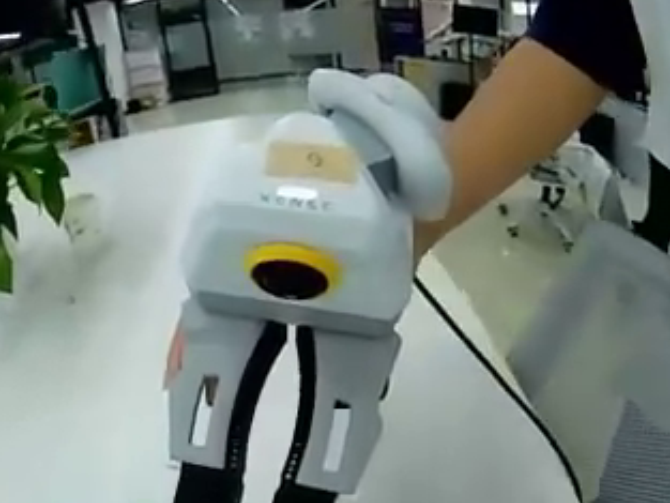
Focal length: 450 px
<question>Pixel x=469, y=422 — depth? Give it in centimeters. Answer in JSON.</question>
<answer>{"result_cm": 34.3}</answer>
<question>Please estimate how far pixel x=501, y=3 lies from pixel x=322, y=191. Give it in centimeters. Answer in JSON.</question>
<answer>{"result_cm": 698.8}</answer>
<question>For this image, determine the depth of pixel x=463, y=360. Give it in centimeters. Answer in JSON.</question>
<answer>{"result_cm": 41.2}</answer>
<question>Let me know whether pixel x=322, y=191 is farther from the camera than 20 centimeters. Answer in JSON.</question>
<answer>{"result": false}</answer>
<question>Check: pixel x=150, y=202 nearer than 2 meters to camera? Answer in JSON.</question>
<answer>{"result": true}</answer>
